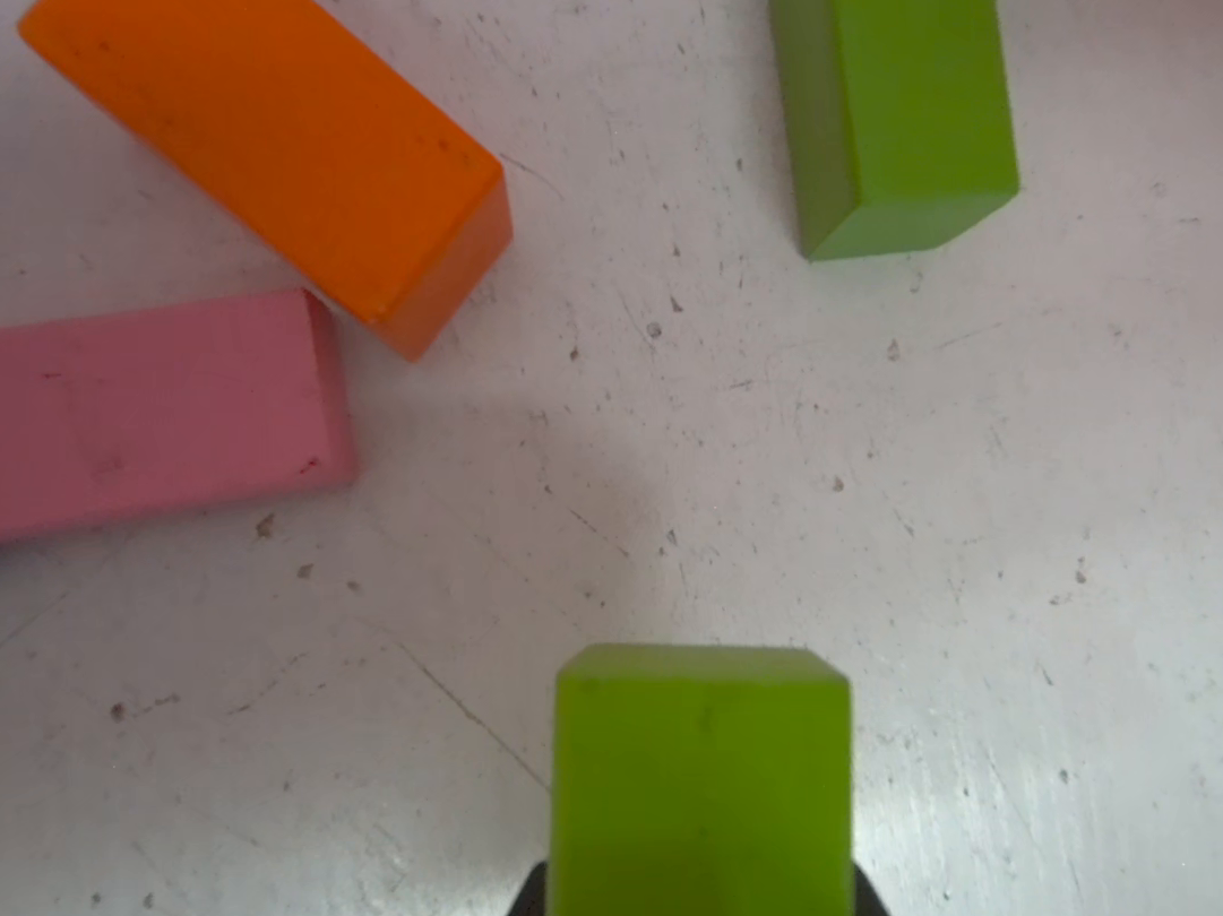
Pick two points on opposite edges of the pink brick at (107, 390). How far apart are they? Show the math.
True size ≈ 2.9 cm
Edge pixels: (96, 317), (128, 520)
Size in the image = √((128 − 96)² + (520 − 317)²) = 206 px
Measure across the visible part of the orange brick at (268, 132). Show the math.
True size ≈ 2.9 cm
Edge pixels: (212, 197), (353, 34)
Size in the image = √((353 − 212)² + (197 − 34)²) = 216 px
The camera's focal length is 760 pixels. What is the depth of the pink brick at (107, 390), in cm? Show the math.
Depth = focal length × true size / size in the image = 760 × 2.9 / 206 = 10.7 cm
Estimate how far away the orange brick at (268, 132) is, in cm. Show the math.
Depth = focal length × true size / size in the image = 760 × 2.9 / 216 = 10.2 cm
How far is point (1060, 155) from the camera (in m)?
0.157
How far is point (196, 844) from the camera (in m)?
0.127
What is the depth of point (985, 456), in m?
0.152
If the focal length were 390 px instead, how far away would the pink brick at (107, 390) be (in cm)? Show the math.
Depth = focal length × true size / size in the image = 390 × 2.9 / 206 = 5.5 cm
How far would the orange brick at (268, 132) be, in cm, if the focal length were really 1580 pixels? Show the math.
Depth = focal length × true size / size in the image = 1580 × 2.9 / 216 = 21.2 cm
